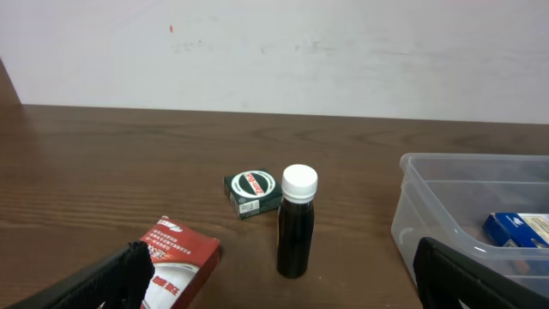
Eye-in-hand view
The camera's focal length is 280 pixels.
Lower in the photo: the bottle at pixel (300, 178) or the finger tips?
the finger tips
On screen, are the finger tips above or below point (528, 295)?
above
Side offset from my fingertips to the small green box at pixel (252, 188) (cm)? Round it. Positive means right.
-3
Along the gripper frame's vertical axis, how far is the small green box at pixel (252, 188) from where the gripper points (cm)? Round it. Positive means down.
12
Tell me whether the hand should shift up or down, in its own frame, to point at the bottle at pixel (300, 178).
down
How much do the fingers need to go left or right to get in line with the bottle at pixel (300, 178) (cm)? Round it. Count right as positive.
2
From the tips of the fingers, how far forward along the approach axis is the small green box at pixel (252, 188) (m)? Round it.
0.23
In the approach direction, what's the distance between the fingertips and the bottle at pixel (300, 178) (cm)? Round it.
13
